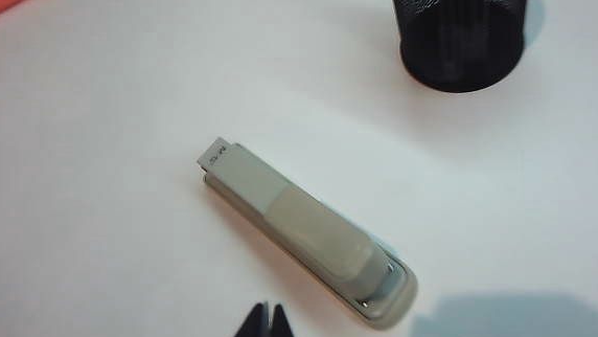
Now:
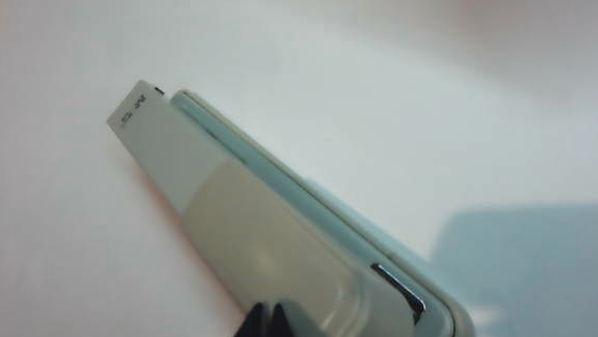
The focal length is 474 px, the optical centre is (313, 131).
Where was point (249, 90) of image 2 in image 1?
[283, 146]
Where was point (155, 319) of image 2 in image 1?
[226, 285]
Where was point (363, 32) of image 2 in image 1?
[355, 116]
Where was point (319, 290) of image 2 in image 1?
[351, 241]
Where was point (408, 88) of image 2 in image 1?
[381, 151]
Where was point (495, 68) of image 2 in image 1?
[429, 143]
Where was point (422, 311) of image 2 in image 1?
[391, 271]
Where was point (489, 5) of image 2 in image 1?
[426, 107]
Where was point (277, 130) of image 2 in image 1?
[302, 171]
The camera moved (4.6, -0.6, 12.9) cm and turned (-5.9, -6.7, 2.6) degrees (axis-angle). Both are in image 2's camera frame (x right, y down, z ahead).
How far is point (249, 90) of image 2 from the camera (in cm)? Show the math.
Match in image 1: (283, 146)
Lens distortion: small
Without the rotation = (283, 146) rotated by (5.9, 6.7, -2.6) degrees = (338, 97)
Disparity in x = 338 - 249 = 89 px
Pixels from centre = 338 - 313 = 25 px
Depth = (focal length · move right - pixels from centre · move ahead) / disparity = (474 · 4.6 - 25 · 12.9) / 89 = (2180.4 - 322.5) / 89 = 1857.9 / 89 = 20.9 cm
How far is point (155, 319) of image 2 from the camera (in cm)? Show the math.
Match in image 1: (226, 285)
Lens distortion: small
Without the rotation = (226, 285) rotated by (5.9, 6.7, -2.6) degrees = (290, 233)
Disparity in x = 290 - 155 = 135 px
Pixels from centre = 290 - 313 = -23 px
Depth = (focal length · move right - pixels from centre · move ahead) / disparity = (474 · 4.6 - (-23) · 12.9) / 135 = (2180.4 - (-296.7)) / 135 = 2477.1 / 135 = 18.3 cm
